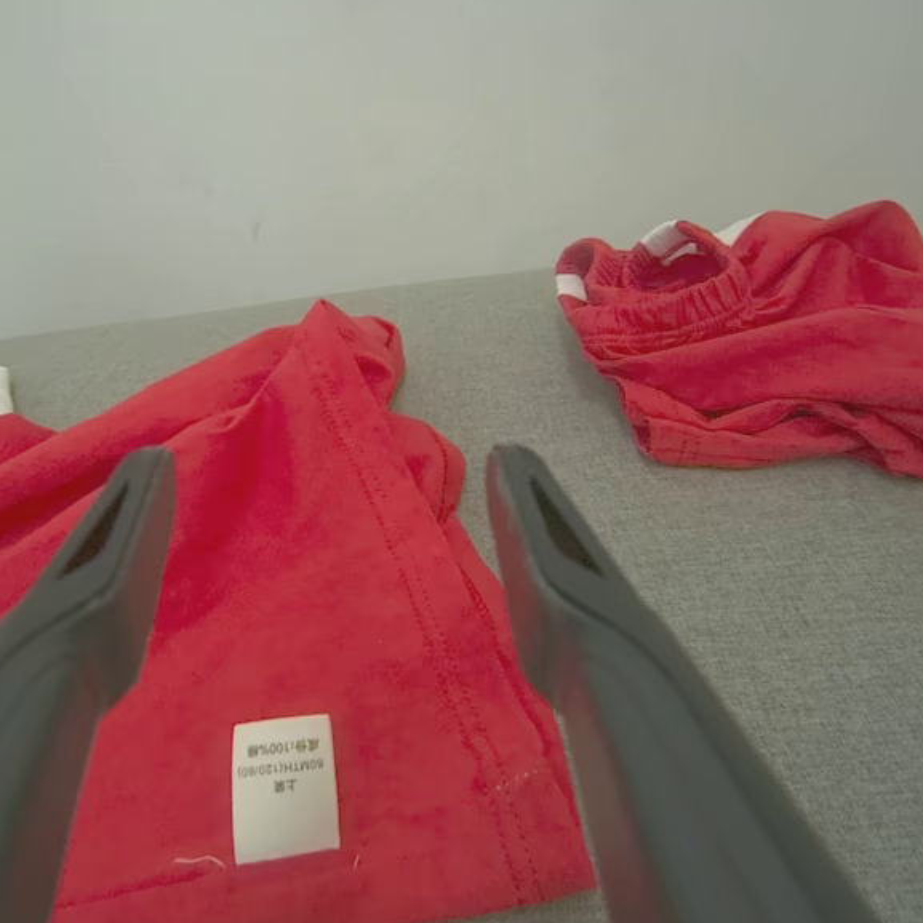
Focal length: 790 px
Is the width of the white label above 1 centimeter? Answer yes or no. Answer: yes
How far away does the white label sit from the point where this was shot in cm? Tell me briefly. Answer: 18.6 centimeters from the camera.
how far away is the garment @ (787, 346) from the camera in this shot
(in cm) Tell me briefly. Answer: About 26.3 centimeters from the camera.
